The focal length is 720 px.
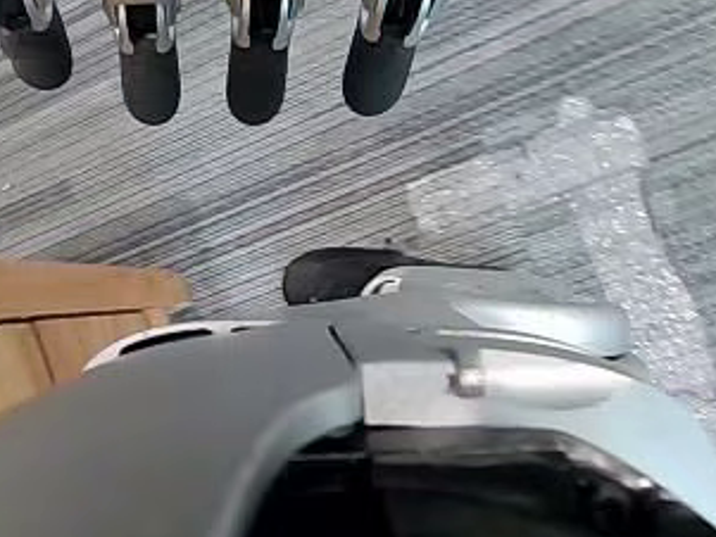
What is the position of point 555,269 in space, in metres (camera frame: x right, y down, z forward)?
(0.154, 0.000, 0.635)

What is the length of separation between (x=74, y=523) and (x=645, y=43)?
0.638 m

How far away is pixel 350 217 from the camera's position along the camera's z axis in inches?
25.52

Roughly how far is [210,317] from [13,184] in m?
0.247

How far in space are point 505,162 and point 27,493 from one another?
0.587 meters

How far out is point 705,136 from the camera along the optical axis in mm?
625

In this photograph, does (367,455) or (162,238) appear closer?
(367,455)

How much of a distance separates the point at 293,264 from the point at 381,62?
49.1 cm

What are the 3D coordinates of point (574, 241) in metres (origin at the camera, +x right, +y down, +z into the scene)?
(0.168, -0.023, 0.633)

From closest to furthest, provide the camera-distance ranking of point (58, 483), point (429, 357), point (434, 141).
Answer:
point (58, 483), point (429, 357), point (434, 141)

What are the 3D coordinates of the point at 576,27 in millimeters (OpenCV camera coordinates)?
(171, -195, 631)

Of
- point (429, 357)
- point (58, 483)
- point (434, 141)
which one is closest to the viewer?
point (58, 483)

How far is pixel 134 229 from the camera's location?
662mm

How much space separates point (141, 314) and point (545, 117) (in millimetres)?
365

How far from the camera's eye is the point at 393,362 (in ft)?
0.426

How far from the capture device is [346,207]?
64.8 centimetres

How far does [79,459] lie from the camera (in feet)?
0.292

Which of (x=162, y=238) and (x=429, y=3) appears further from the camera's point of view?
(x=162, y=238)

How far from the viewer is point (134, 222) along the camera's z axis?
662mm

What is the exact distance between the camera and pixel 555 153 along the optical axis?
24.93 inches

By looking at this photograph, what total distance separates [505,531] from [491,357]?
5.0 cm

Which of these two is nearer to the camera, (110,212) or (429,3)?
(429,3)

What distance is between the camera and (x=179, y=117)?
659mm
